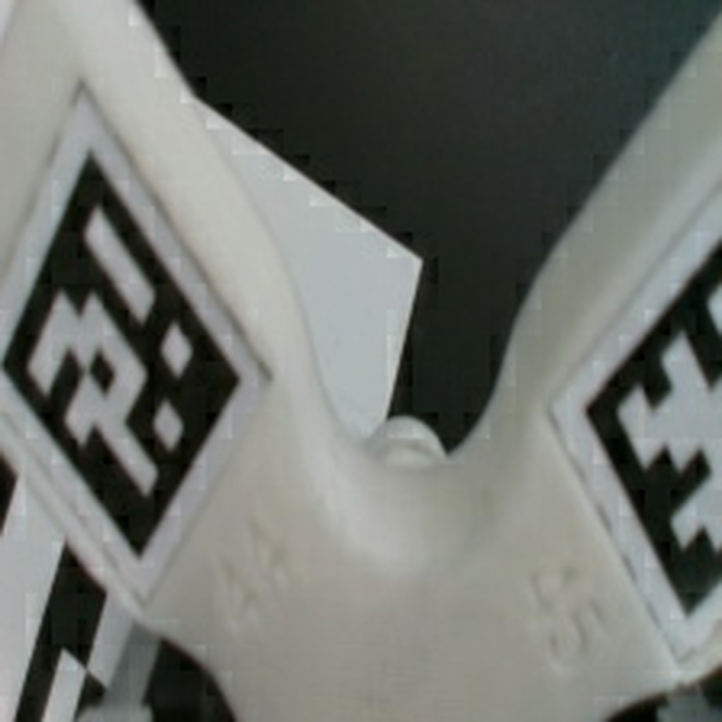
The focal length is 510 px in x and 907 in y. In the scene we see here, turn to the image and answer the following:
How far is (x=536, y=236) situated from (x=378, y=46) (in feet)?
0.142

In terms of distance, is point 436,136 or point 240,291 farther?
point 436,136

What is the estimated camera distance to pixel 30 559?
0.114 meters

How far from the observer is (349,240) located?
11.4 cm

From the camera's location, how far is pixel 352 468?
0.060 m

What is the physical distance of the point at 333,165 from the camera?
11.6 cm

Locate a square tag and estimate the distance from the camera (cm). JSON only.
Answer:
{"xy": [114, 323], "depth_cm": 5.1}

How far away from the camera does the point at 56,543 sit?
0.373 ft

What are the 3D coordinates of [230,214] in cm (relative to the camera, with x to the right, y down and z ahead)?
(-1.4, -0.8, 5.1)

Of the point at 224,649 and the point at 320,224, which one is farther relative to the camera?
the point at 320,224

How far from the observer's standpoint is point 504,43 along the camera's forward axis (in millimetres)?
115

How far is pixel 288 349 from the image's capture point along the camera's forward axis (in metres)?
0.053

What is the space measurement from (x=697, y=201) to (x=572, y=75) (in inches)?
2.89

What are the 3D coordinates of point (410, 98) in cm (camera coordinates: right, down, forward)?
(1.0, -3.3, 11.6)

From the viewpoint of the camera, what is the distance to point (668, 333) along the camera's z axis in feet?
0.158

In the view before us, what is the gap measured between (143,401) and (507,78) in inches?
3.57

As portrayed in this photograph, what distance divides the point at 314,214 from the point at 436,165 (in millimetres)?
28
